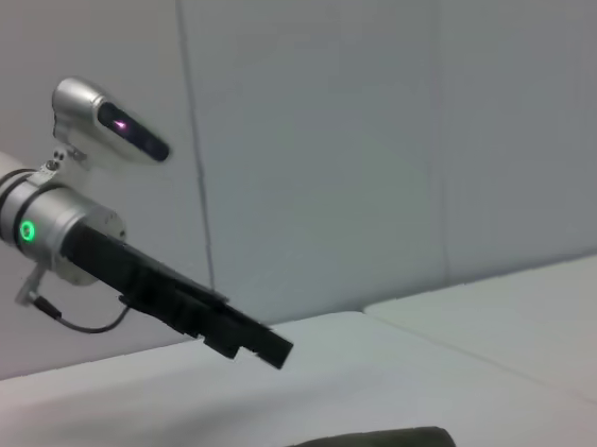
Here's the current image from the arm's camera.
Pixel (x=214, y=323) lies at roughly 48.1 cm from the camera.
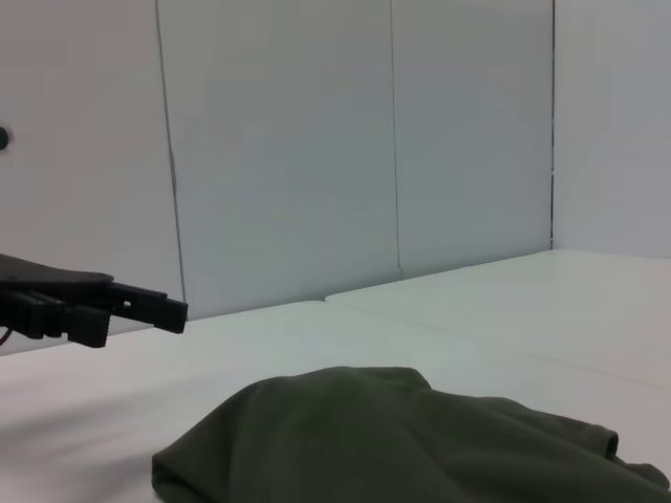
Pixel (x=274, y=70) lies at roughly 91.3 cm from the camera.
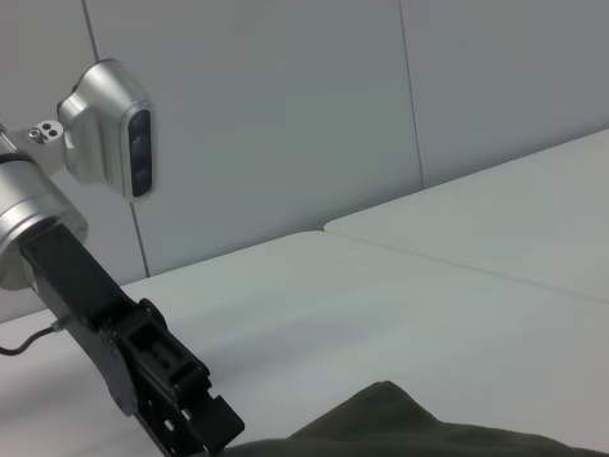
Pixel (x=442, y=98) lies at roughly 101.6 cm from the camera.
